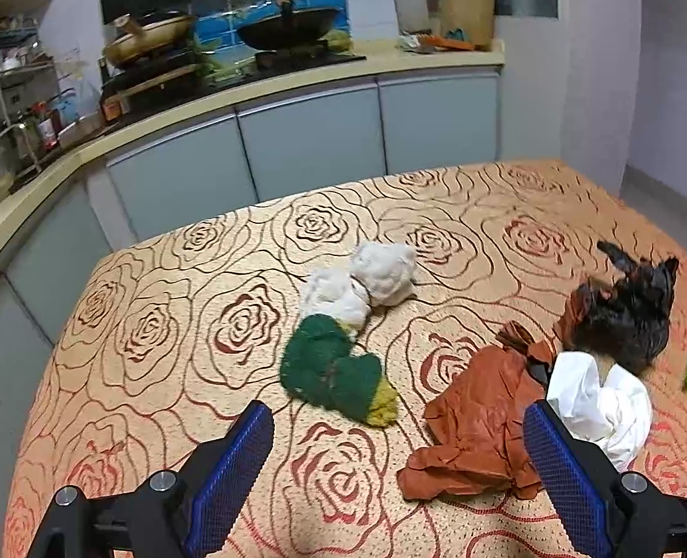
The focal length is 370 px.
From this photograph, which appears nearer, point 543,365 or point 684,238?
point 543,365

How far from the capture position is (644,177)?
170.0 centimetres

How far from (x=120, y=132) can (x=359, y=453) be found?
3.052 feet

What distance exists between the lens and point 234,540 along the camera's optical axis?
0.495ft

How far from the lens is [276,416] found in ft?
0.690

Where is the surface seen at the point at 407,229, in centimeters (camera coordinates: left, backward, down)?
(-5.9, -34.7, -4.7)

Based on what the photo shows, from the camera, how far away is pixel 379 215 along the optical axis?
37.9cm

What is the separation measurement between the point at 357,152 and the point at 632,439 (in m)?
0.950

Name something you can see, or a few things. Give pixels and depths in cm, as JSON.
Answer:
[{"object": "cream-white crumpled paper", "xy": [366, 283], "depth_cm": 24.5}, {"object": "crumpled rust-brown wrapper", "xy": [475, 429], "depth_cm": 13.9}, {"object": "black plastic bag", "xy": [630, 301], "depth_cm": 17.0}, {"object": "rose-patterned tabletop", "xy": [166, 332], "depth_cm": 28.9}, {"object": "scrunched white bag", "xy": [609, 398], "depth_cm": 12.7}]

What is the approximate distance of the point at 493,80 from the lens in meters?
0.926

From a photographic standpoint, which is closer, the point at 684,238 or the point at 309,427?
the point at 309,427

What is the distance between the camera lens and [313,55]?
1033 millimetres

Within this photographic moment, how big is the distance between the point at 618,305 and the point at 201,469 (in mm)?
222

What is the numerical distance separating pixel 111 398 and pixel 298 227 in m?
0.244

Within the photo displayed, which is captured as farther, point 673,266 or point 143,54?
point 143,54

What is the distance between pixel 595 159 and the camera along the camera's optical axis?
842mm

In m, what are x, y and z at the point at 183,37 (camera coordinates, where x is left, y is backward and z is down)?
(0.498, -0.866, -0.717)

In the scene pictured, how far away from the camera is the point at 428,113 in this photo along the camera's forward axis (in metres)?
0.952
